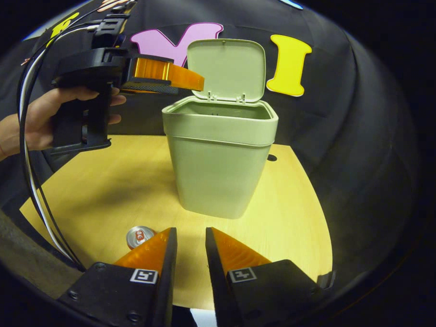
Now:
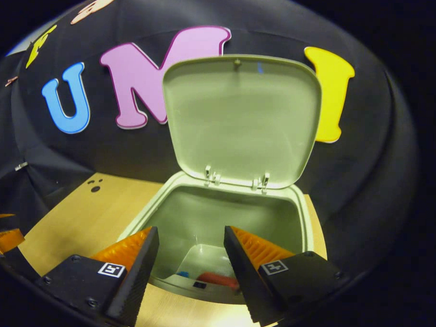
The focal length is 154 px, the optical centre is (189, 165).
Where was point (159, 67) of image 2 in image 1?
[175, 45]
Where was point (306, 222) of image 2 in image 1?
[268, 108]
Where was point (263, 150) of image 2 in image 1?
[239, 81]
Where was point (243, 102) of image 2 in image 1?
[227, 58]
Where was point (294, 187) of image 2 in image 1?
[262, 101]
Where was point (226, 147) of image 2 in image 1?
[219, 80]
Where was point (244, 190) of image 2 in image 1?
[232, 103]
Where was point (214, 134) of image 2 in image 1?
[213, 74]
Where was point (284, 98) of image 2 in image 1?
[246, 56]
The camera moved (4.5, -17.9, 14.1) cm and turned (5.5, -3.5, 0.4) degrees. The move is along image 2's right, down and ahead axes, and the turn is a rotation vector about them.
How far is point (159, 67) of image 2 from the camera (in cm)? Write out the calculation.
In image 1: (175, 45)
Lens distortion: too large to triangulate
Depth ≈ 28.4 cm
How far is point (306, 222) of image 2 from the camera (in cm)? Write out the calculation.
In image 1: (268, 108)
Lens distortion: too large to triangulate
Depth ≈ 12.3 cm
